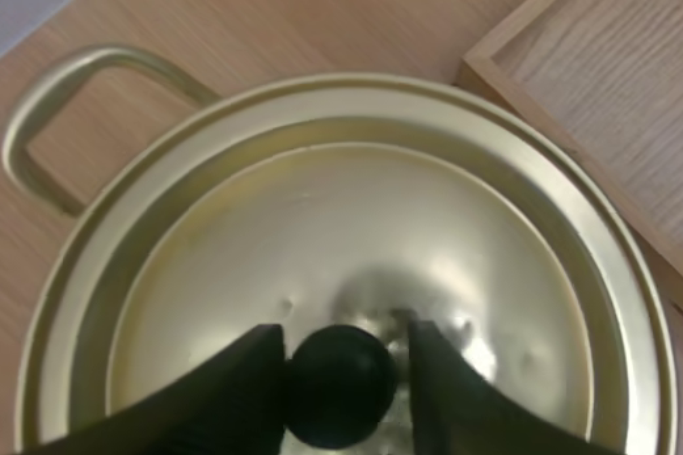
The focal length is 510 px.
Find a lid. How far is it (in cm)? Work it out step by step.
Position in the image: (422, 171)
Endpoints: (63, 252), (653, 288)
Size in the image = √((653 − 63)² + (288 − 252)²) = 591 px
Actual size ≈ 15.5 cm
Depth = focal length × actual size / size in the image = 510 × 15.5 / 591 = 13.4 cm
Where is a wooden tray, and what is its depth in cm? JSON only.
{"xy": [665, 46], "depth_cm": 21.8}
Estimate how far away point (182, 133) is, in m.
0.136
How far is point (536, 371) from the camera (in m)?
0.140
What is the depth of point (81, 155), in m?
0.215
